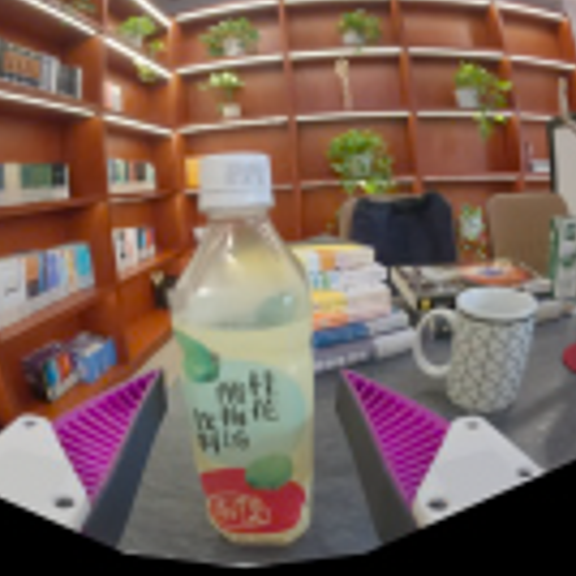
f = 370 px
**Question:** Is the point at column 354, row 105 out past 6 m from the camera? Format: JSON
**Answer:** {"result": false}

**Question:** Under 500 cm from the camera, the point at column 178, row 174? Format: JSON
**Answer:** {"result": true}

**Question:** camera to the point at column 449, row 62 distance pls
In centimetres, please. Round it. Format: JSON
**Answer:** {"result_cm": 217}

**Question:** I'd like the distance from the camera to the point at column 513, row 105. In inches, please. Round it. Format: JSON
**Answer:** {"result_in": 81}

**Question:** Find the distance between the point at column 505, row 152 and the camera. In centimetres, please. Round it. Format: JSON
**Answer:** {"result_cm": 231}

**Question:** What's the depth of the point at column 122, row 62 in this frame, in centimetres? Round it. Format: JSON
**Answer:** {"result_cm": 196}

